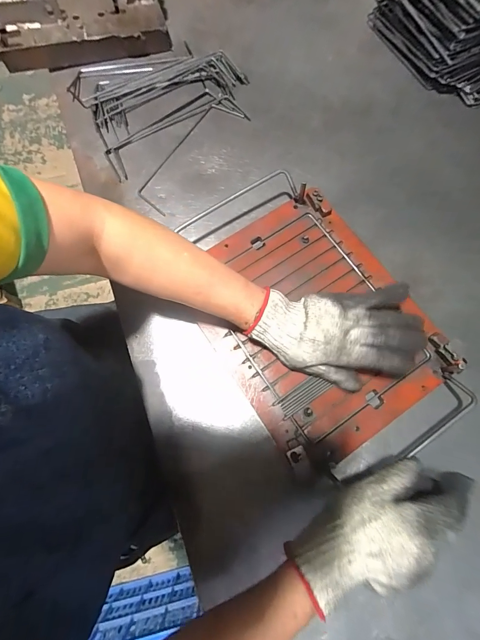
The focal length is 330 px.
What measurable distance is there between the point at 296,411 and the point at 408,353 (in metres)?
0.139

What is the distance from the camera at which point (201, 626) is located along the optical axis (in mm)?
266

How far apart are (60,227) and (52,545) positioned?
8.75 inches

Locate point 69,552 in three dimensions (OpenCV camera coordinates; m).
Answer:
(-0.113, 0.153, 0.216)

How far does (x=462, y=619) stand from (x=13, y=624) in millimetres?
410

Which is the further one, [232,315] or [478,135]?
[478,135]

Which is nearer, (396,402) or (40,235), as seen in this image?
(40,235)

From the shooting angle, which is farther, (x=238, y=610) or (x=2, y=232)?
(x=238, y=610)

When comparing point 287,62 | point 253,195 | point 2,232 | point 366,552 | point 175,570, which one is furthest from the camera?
point 175,570

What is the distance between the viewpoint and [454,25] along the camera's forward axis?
0.481 metres

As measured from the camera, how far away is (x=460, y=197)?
484mm

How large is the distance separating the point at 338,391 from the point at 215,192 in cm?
32.3

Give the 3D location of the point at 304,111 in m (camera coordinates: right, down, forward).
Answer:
(0.102, -0.329, 0.515)

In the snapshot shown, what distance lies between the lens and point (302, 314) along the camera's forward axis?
0.370 metres

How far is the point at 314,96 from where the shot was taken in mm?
522

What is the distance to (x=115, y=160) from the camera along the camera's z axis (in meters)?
0.495

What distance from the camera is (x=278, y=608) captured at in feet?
0.826

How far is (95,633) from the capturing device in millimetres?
724

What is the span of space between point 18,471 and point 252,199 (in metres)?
0.408

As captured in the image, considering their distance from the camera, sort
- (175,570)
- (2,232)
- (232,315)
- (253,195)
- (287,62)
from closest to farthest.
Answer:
1. (2,232)
2. (232,315)
3. (253,195)
4. (287,62)
5. (175,570)

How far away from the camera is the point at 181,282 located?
0.321 meters

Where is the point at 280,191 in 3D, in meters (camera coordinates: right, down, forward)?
(0.059, -0.188, 0.476)

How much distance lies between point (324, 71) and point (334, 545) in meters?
0.656
